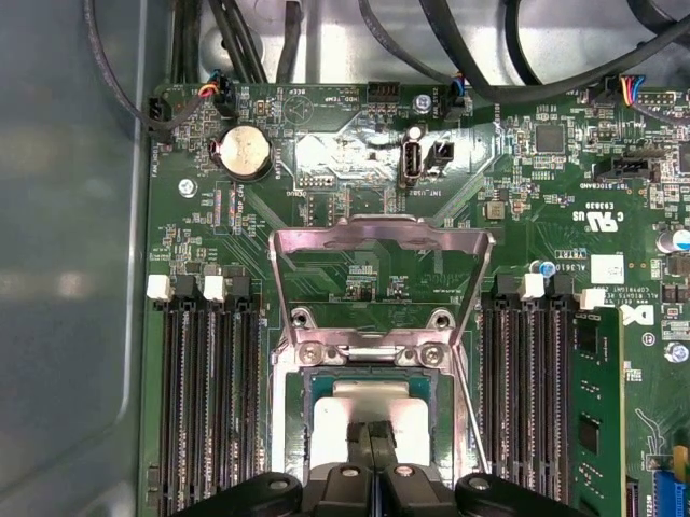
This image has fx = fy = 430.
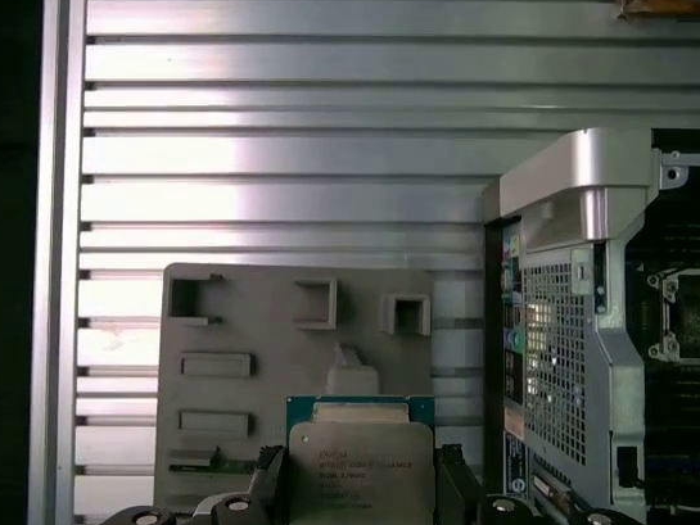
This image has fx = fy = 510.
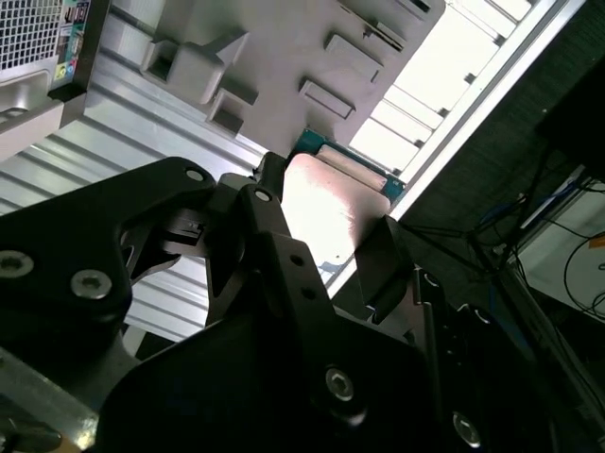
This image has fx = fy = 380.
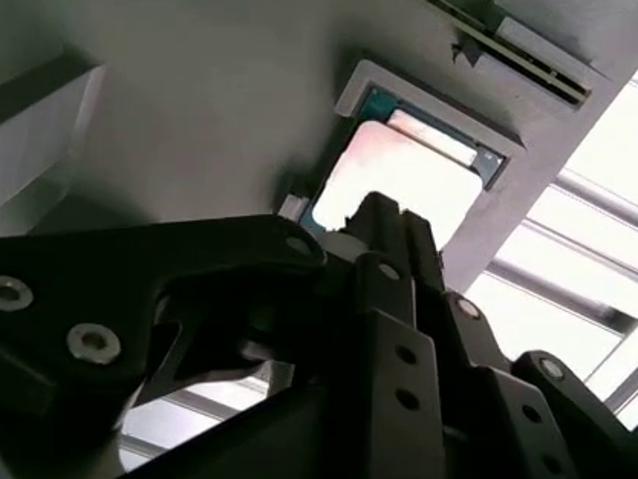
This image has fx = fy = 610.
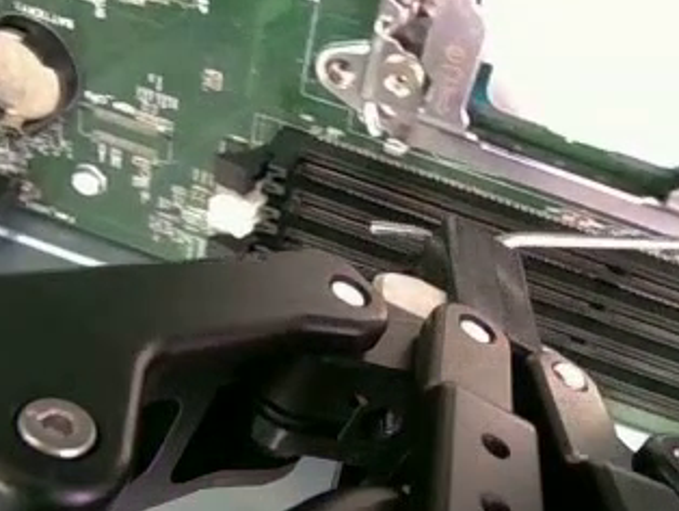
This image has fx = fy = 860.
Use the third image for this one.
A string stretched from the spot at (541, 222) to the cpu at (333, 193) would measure 53.9 inches.
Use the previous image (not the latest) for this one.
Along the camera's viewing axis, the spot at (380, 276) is 4.7 inches out.
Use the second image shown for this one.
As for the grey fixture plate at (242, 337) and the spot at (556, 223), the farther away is the grey fixture plate at (242, 337).
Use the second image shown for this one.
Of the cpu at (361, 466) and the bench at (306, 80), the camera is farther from the bench.
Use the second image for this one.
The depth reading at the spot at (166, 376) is 15.8 inches.
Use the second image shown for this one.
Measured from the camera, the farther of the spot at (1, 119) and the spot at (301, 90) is the spot at (1, 119).
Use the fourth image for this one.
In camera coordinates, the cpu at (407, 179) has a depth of 7.3 inches.
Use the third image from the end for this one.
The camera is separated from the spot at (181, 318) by 22.4 inches.
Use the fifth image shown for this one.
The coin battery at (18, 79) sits 7.4 inches from the camera.
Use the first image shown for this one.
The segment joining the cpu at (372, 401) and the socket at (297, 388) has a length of 1.2 inches.
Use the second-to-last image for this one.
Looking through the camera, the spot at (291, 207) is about 7.7 inches away.
